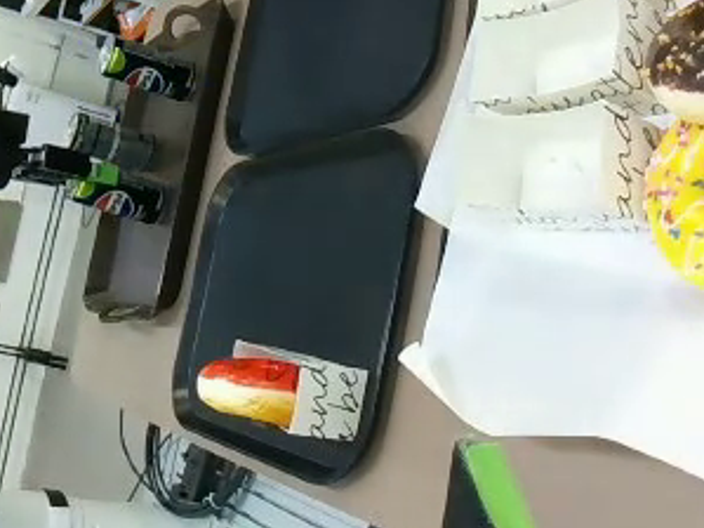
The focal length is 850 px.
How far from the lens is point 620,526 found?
0.396 m

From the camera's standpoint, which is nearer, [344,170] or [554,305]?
[554,305]

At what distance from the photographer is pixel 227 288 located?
0.811 meters

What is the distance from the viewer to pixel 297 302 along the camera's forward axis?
703 millimetres

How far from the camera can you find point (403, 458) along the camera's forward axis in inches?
21.62

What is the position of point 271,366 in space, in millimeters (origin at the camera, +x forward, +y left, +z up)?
(607, 56, -73)

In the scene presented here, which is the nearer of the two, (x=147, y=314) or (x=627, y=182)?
(x=627, y=182)

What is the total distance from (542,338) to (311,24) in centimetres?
45.0

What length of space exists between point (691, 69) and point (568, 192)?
0.108m

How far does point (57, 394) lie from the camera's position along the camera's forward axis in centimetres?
408.7

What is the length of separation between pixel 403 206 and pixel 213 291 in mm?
294

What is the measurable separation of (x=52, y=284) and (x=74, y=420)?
79.9cm

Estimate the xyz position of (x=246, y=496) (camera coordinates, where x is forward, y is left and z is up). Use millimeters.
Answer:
(983, 120, -276)

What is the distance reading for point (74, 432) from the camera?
12.367 ft

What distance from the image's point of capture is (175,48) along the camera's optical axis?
43.12 inches

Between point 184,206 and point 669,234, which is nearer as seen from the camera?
point 669,234

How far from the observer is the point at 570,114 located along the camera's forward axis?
433mm

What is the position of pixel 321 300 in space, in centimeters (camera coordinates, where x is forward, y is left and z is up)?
(67.2, 2.4, -2.9)

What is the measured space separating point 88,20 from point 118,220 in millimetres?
3042

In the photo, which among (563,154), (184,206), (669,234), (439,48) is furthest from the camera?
(184,206)

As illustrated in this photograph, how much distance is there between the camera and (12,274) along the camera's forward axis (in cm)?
412.1

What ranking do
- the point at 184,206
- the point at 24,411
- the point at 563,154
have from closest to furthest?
the point at 563,154 → the point at 184,206 → the point at 24,411

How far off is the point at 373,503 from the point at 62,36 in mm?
4257
